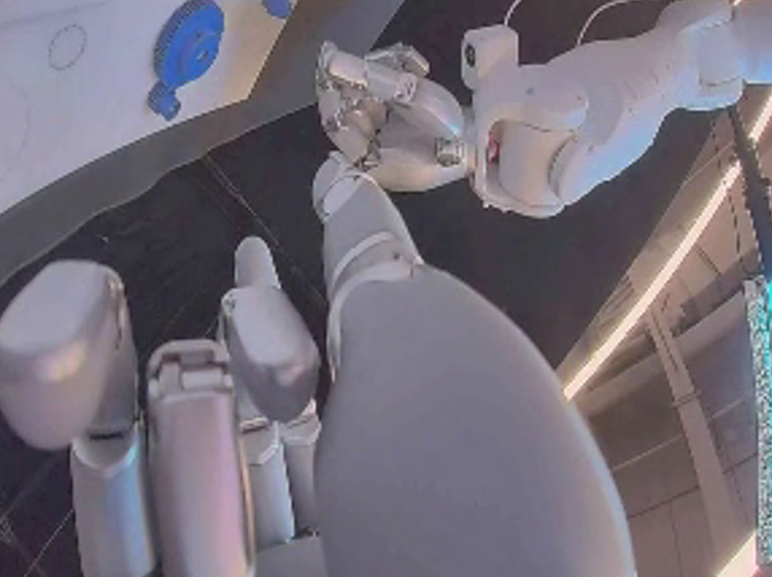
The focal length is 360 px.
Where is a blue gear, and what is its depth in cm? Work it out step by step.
Pixel: (187, 47)
Edges: (162, 96), (211, 0)
Size in pixels = sqrt((211 - 162)^2 + (96 - 0)^2) = 108 px
Actual size ≈ 6.8 cm
Distance from the camera = focal length * actual size / size in pixels = 360 * 6.8 / 108 = 22.7 cm
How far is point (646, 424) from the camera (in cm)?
214.2
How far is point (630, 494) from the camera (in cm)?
209.4
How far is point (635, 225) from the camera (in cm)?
106.5
